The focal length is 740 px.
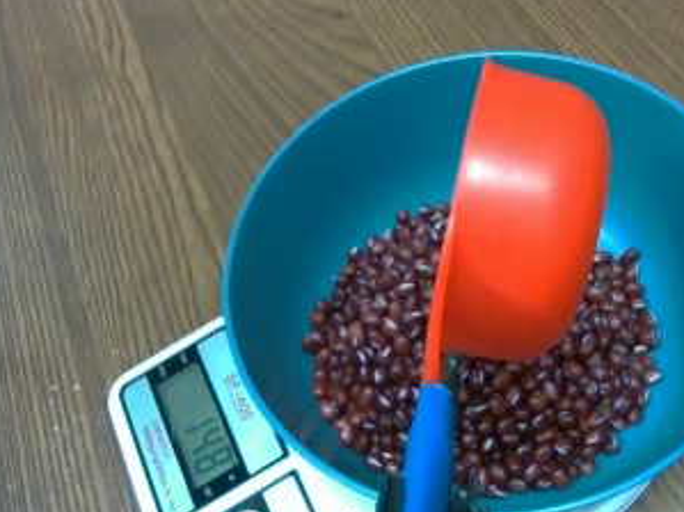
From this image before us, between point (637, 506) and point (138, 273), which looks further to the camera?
point (138, 273)

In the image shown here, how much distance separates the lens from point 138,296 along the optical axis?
372 mm

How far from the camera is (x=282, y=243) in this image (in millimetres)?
266

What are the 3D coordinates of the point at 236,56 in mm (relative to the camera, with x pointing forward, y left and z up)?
(455, 59, 116)

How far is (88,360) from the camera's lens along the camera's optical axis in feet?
1.173

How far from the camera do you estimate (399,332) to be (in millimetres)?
264

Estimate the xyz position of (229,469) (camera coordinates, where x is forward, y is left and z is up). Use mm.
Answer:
(292, 43, -83)

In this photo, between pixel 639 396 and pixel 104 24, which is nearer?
pixel 639 396

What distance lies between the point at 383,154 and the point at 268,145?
13.5 centimetres

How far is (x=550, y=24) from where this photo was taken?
1.384 feet

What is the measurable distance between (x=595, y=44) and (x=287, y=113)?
17.5 cm

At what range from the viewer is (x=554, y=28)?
41.9 centimetres

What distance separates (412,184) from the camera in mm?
301

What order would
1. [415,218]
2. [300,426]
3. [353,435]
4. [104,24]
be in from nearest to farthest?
[300,426]
[353,435]
[415,218]
[104,24]

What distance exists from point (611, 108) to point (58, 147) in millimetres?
311

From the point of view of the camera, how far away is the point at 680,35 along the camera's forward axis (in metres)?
0.398

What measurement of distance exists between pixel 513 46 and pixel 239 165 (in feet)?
0.543

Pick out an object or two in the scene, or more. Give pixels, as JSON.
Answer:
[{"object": "orange-red scoop", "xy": [529, 209]}, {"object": "blue handle", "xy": [431, 460]}]
